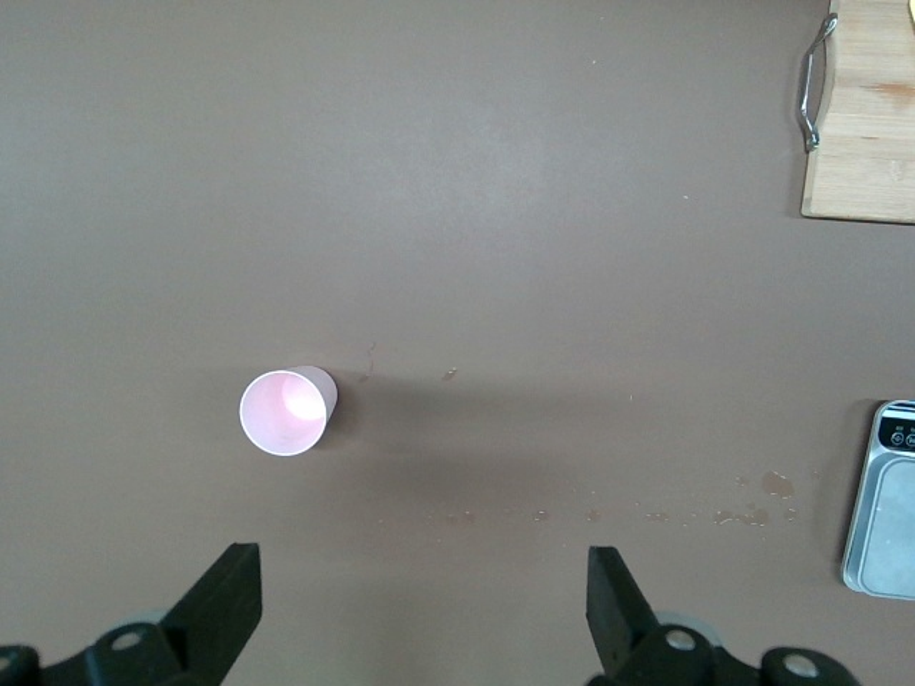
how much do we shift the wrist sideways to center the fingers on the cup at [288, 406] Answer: Left by 0.166 m.
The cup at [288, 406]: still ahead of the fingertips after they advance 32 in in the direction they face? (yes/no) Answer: No.
